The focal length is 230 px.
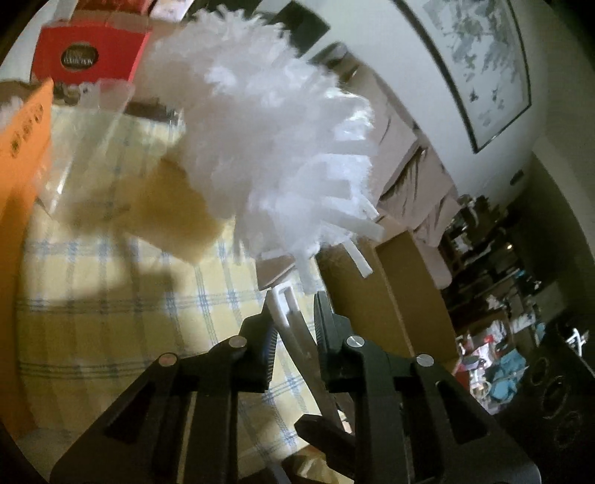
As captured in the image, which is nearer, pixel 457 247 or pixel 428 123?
pixel 428 123

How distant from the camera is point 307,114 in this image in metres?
0.063

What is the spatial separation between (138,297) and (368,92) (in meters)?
0.989

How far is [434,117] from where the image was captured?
3.807 feet

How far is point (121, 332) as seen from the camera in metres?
0.121

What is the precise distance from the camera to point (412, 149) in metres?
1.120

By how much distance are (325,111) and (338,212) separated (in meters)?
0.033

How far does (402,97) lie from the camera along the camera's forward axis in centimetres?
101.0

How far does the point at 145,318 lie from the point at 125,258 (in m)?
0.053

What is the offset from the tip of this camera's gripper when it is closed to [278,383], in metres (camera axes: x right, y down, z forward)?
(-0.015, 0.094, 0.049)

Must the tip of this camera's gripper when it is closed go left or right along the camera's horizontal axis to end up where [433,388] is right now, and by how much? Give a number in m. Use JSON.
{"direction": "right", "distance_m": 0.042}

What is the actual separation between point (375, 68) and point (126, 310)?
49.83 inches

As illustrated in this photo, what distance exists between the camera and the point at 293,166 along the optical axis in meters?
0.066

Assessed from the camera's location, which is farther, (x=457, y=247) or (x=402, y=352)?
(x=457, y=247)

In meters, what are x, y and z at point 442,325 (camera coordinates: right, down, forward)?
(0.322, 0.186, 0.405)

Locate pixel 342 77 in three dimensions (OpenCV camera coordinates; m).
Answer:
(0.190, -0.666, 0.758)

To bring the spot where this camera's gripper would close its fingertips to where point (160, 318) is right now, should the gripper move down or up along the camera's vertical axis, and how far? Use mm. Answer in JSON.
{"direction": "down", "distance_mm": 25}

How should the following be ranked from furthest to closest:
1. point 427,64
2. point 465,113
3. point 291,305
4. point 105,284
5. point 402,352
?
1. point 465,113
2. point 427,64
3. point 402,352
4. point 105,284
5. point 291,305

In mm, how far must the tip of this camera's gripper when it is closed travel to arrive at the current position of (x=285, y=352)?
105

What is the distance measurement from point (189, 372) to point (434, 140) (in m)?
1.816

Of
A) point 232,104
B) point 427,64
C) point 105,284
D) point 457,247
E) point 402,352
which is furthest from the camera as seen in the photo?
point 457,247

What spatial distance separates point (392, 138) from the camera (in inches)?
37.71

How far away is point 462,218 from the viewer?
6.960 feet

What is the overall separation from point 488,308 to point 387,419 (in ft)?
7.459

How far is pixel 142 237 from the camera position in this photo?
17.1 centimetres

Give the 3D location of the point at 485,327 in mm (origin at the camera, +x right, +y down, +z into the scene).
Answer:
(1548, 707, 1304)

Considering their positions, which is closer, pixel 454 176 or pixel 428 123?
pixel 428 123
